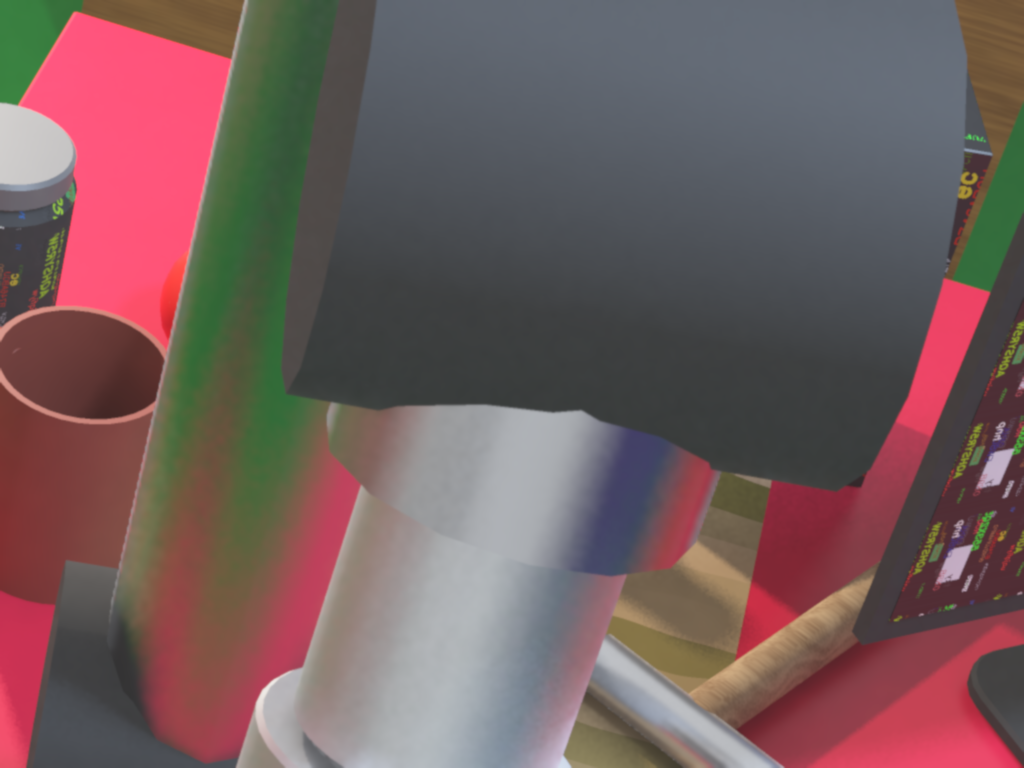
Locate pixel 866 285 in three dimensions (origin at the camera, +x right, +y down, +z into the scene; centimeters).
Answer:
(6.9, -1.9, 63.3)

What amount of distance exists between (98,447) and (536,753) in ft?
2.260

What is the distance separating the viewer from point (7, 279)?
1.459 m

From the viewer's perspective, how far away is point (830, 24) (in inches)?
25.30

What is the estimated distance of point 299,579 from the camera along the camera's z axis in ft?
3.589

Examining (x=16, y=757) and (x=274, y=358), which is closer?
(x=274, y=358)

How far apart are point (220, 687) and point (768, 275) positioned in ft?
1.753

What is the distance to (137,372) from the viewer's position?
4.666 ft

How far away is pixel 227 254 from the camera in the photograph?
3.311 ft

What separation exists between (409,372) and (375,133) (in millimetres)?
53

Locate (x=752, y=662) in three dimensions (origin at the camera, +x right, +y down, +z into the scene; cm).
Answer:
(10.8, 12.5, 145.8)

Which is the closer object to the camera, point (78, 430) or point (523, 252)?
point (523, 252)

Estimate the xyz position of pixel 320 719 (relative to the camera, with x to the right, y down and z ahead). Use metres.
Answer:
(-0.042, 0.073, 0.704)

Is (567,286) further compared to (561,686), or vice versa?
(561,686)

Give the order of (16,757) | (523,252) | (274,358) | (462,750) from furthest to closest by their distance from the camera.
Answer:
(16,757) → (274,358) → (462,750) → (523,252)

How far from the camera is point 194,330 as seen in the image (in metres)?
1.041

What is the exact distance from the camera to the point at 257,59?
38.00 inches

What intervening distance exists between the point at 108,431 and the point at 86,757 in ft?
0.792

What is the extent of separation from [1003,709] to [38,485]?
457 mm

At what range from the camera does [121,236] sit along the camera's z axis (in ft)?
5.369

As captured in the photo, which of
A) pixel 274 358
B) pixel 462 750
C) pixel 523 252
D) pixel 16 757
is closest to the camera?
pixel 523 252

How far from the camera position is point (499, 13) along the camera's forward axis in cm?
62.6

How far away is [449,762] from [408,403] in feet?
0.275
